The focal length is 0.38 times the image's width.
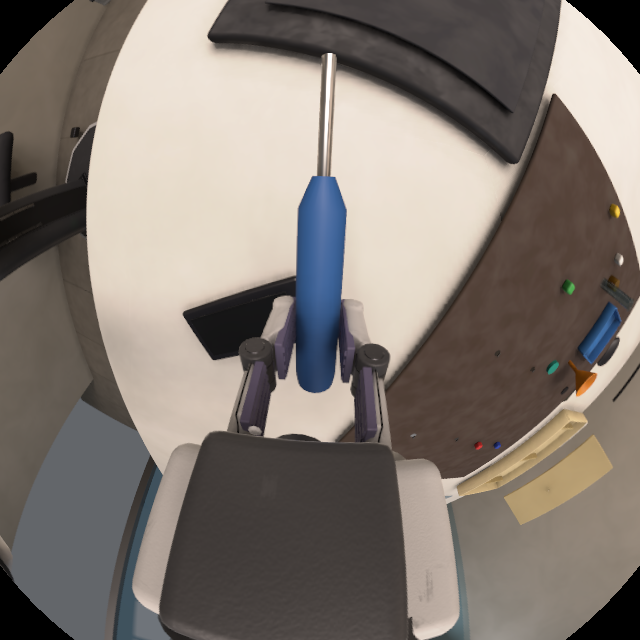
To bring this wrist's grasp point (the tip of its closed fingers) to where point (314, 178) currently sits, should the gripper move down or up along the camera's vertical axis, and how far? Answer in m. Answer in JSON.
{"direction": "up", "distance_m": 0.065}

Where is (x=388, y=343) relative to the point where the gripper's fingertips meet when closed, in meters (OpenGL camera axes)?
(0.095, -0.027, -0.185)

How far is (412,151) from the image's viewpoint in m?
0.187

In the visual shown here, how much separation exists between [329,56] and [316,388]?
0.583 ft

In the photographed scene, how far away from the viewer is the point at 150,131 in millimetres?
164

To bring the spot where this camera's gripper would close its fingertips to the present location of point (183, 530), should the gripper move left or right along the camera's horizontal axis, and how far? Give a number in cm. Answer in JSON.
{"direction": "left", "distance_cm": 1.6}

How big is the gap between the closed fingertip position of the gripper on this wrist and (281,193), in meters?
0.158

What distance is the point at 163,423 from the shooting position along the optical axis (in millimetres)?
488

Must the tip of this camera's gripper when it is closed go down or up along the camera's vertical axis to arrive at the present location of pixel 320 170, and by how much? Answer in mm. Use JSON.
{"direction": "up", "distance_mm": 68}

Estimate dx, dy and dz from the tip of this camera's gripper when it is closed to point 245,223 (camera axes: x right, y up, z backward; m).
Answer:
(-0.077, 0.107, -0.098)

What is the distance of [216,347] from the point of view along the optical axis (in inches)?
12.44

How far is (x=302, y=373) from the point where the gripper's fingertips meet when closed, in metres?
0.030

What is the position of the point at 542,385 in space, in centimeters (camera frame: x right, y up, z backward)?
(49.6, -14.6, -36.6)

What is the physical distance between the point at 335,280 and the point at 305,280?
0.55 inches

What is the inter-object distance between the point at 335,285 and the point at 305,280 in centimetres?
1.4

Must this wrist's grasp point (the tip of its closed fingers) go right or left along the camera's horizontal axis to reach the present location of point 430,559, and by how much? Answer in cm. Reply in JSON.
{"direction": "right", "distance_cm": 2.4}

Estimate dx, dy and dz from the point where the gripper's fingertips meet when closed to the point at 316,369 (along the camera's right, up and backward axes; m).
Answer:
(0.000, -0.024, -0.003)

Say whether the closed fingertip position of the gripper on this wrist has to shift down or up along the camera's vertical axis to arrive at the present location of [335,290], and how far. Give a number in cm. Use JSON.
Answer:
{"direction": "up", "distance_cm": 1.9}

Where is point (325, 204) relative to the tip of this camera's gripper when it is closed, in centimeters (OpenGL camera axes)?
(0.4, 5.2, 4.5)

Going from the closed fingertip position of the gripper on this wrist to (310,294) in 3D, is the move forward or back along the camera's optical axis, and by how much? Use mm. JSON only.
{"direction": "back", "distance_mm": 23}
